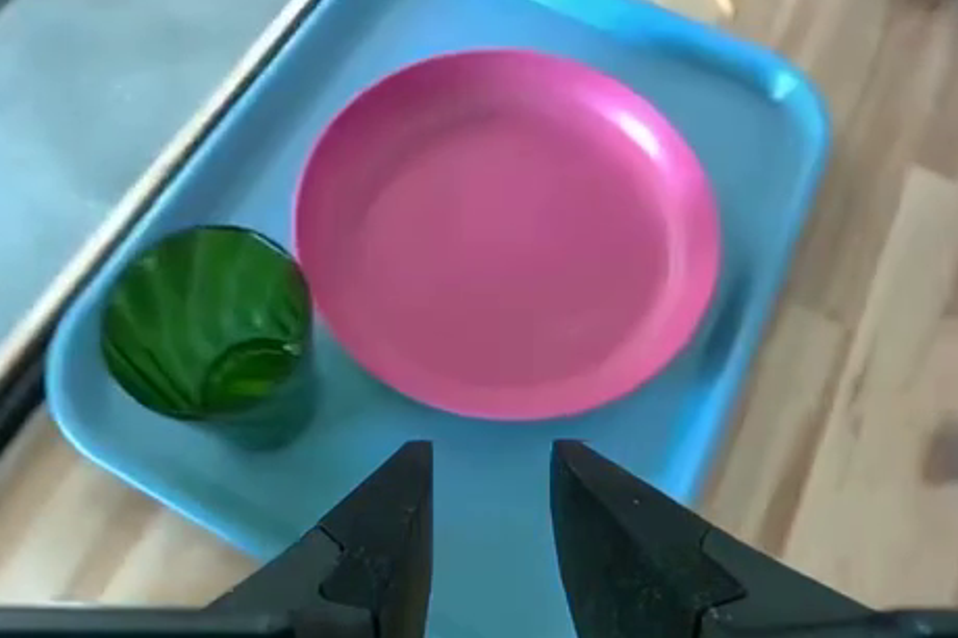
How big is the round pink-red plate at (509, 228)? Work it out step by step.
True size ≈ 24.6 cm
Edges: (296, 234), (717, 234)
Size in pixels = 717 − 296 = 421 px
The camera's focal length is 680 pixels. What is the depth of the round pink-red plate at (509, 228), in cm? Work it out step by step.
Distance = focal length × true size ÷ size in pixels = 680 × 24.6 ÷ 421 = 39.7 cm
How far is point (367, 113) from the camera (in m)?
0.425
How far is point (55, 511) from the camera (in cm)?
36.5
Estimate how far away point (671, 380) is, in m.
0.399
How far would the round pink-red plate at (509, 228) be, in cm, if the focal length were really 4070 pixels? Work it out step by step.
Distance = focal length × true size ÷ size in pixels = 4070 × 24.6 ÷ 421 = 237.8 cm
